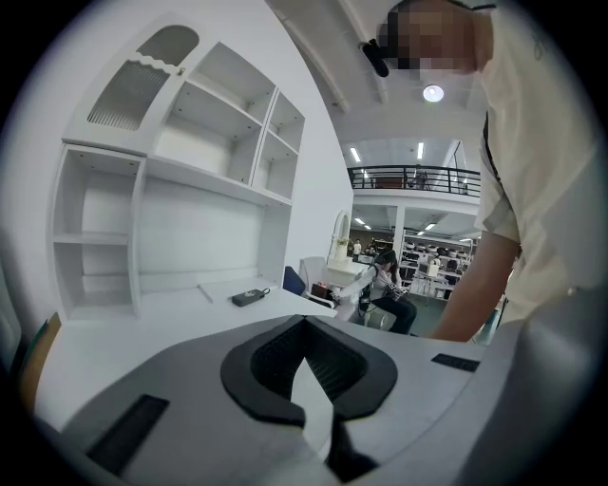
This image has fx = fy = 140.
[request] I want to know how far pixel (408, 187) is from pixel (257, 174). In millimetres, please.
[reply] 4667 millimetres
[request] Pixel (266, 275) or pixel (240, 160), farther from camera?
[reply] pixel (266, 275)
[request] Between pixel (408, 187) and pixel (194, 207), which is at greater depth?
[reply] pixel (408, 187)
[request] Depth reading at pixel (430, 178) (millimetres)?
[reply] 3388 millimetres
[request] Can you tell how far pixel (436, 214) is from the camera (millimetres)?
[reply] 3899 millimetres
